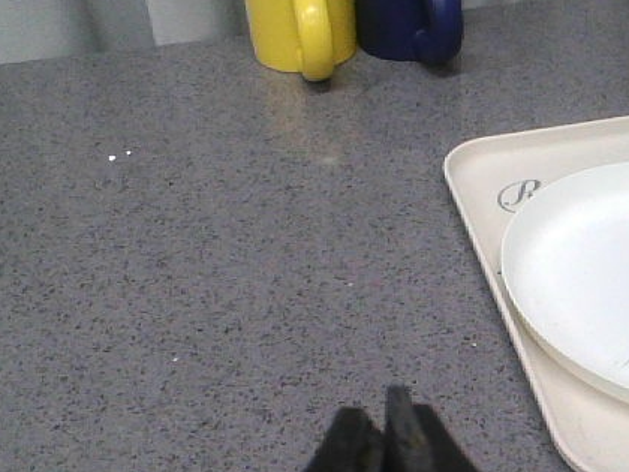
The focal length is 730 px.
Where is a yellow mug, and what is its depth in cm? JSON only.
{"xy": [298, 3], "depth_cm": 52.8}
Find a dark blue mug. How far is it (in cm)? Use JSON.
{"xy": [408, 14], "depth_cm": 56.7}
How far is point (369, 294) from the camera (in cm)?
39.2
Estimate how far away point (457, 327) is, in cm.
37.1
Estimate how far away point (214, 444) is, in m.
0.325
